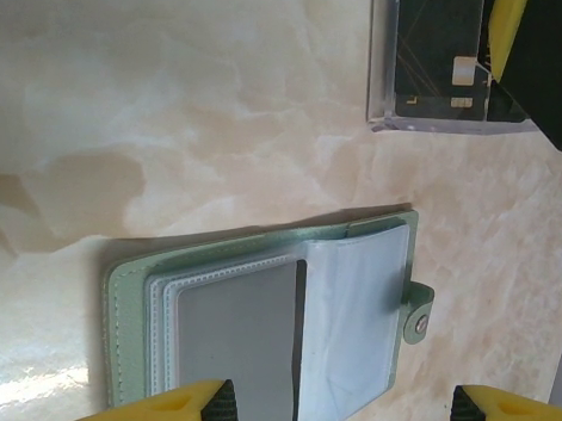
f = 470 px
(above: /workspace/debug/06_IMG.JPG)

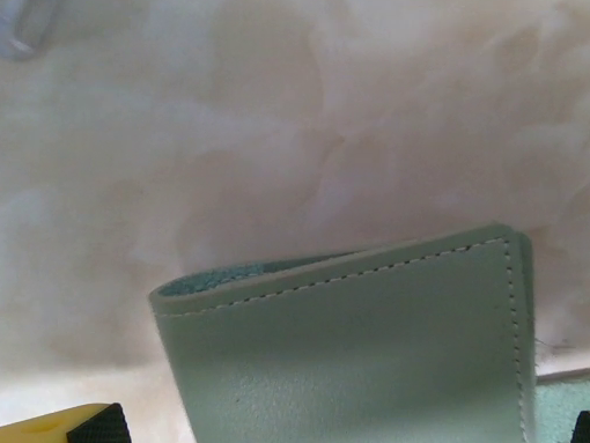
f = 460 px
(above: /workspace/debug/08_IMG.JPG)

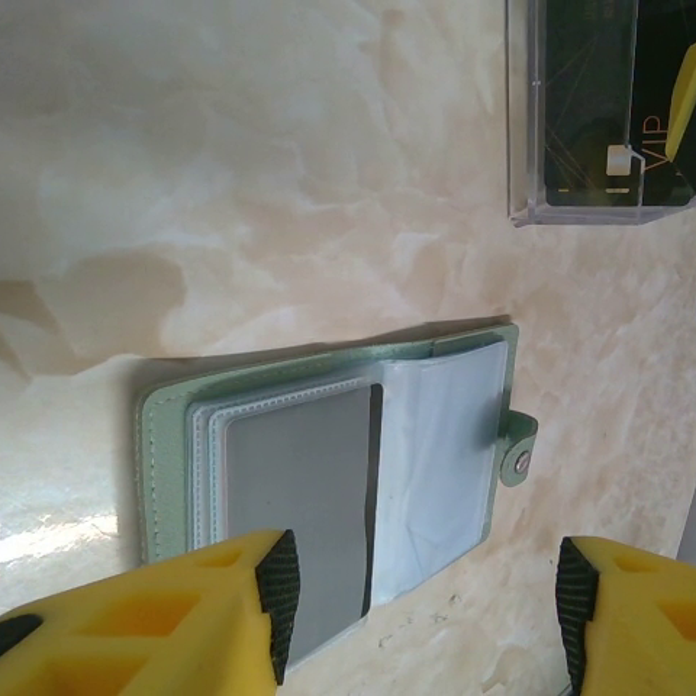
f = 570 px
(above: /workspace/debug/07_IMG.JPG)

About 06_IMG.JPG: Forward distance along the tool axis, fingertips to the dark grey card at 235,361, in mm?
Depth-wise, along the approach, the dark grey card at 235,361 lies in front of the fingers by 56 millimetres.
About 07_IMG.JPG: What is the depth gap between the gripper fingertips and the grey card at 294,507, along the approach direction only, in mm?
The approach depth from the fingertips to the grey card at 294,507 is about 55 millimetres.
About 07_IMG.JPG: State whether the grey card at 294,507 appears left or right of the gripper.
The grey card at 294,507 lies to the gripper's left.
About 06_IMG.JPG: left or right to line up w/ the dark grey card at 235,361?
To line up with the dark grey card at 235,361, the gripper must shift left.
